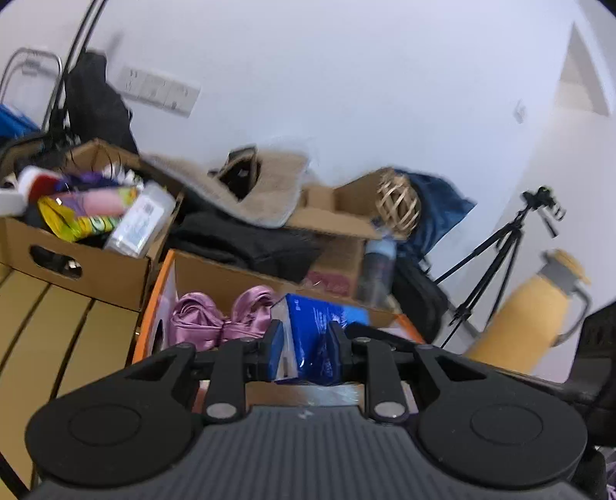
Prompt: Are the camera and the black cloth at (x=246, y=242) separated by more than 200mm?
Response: Yes

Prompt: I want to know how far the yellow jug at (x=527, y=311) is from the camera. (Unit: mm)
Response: 381

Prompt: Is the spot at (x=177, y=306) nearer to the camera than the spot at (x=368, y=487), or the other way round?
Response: spot at (x=368, y=487)

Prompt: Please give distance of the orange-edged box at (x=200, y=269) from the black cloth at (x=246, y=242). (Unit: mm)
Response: 96

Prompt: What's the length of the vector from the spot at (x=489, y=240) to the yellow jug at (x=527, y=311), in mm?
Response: 612

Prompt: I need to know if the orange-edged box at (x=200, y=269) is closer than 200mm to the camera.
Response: No

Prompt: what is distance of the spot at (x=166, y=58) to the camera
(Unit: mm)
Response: 580

